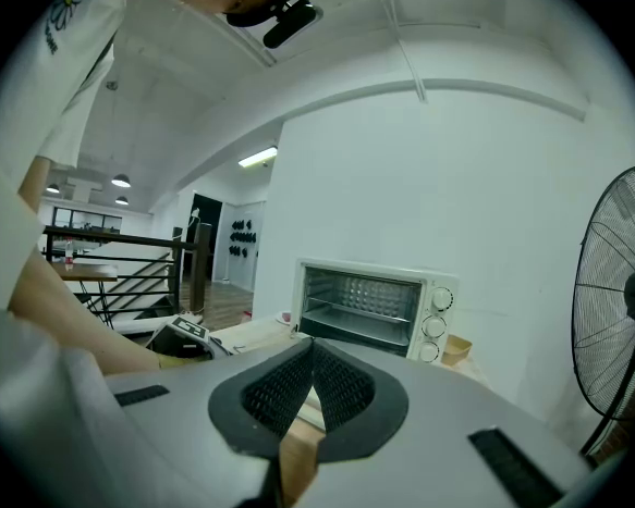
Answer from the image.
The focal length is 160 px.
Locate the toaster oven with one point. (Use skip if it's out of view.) column 371, row 305
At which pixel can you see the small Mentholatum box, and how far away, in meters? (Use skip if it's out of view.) skip
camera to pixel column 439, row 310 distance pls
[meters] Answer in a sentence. Pixel column 439, row 310 sits about 0.300 m away.
